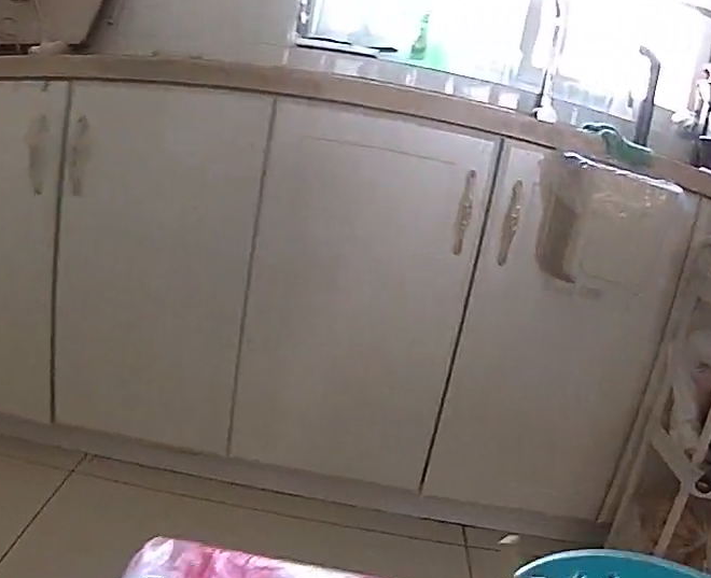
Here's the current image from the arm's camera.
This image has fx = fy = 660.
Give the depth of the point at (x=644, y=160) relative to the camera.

102.7 cm

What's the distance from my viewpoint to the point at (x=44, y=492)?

110.5 cm

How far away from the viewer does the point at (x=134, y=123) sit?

107.6 cm

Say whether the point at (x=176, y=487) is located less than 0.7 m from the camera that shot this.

no

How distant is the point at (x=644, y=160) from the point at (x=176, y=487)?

104.8 cm

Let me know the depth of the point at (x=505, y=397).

115.4 cm

